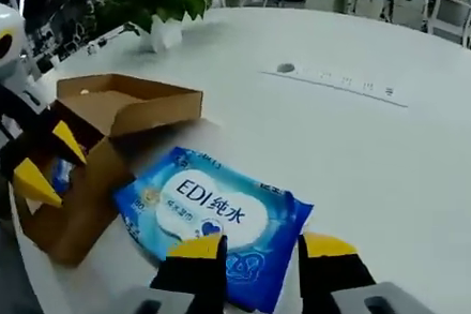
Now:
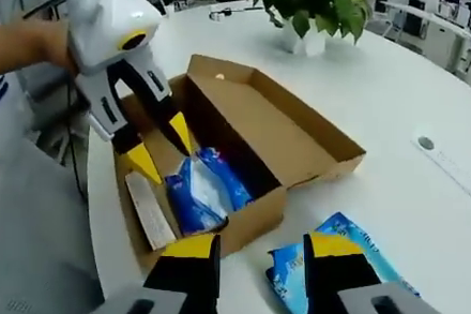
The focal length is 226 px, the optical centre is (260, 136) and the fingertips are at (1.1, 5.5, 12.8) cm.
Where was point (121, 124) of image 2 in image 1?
[3, 142]
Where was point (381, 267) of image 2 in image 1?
[228, 179]
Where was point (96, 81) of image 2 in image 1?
out of view
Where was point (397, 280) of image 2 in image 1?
[251, 185]
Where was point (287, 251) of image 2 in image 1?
[128, 194]
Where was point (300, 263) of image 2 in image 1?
[147, 201]
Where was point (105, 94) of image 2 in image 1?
out of view
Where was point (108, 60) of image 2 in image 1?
out of view
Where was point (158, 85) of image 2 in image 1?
[35, 101]
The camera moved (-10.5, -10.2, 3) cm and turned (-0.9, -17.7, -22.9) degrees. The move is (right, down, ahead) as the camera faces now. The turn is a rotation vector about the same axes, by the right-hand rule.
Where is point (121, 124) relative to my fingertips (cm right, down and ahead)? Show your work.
Same point in image 1: (3, 142)
Lens distortion: too large to triangulate
Estimated depth ≈ 17.9 cm
Right of the camera ≈ -12.8 cm
Down from the camera ≈ -1.1 cm
Offset = (right, down, depth) − fingertips = (-12.8, -1.1, 17.9) − (1.1, 5.5, 12.8) = (-13.9, -6.6, 5.1) cm
Between the fingers? no
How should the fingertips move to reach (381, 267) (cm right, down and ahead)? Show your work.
Same point in image 1: (228, 179)
Lens distortion: too large to triangulate
Estimated depth ≈ 18.5 cm
Right of the camera ≈ 12.8 cm
Down from the camera ≈ 13.9 cm
Offset = (right, down, depth) − fingertips = (12.8, 13.9, 18.5) − (1.1, 5.5, 12.8) = (11.7, 8.4, 5.7) cm
Between the fingers? no
